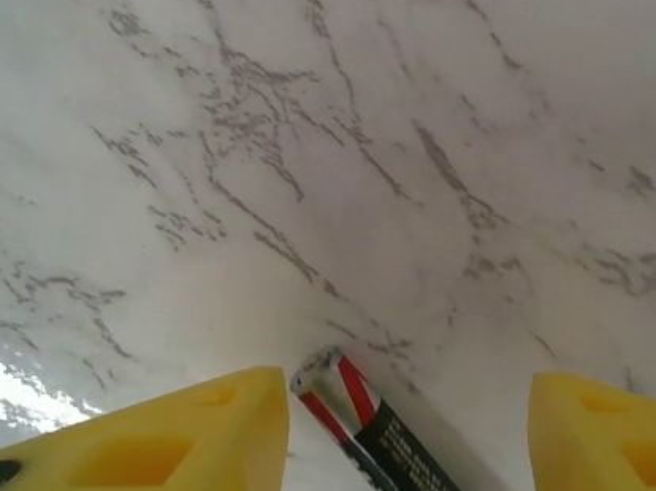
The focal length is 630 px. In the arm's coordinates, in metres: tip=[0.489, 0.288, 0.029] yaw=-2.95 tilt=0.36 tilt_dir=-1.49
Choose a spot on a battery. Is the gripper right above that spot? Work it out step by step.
Battery: at (333, 390)
Going straight down, the gripper lands at: (406, 367)
Gap right in the picture: about -0.012 m
Gap up in the picture: about -0.001 m
Picture right, in the arm's axes = (cos(yaw), sin(yaw)) = (cos(-2.95), sin(-2.95)) = (-0.982, -0.190)
Picture up, in the arm's axes = (-sin(yaw), cos(yaw)) = (0.190, -0.982)
Move = gap right * picture right + gap up * picture up = -0.012 * (-0.982, -0.190) + (-0.001) * (0.190, -0.982) = (0.012, 0.003) m
Goal = tip + move = (0.489, 0.288) + (0.012, 0.003) = (0.501, 0.291) m
Length of the move = sqrt(0.012^2 + 0.003^2) = 0.012 m
Lined up (within 0.02 m)? 0.012 < 0.02, so yes
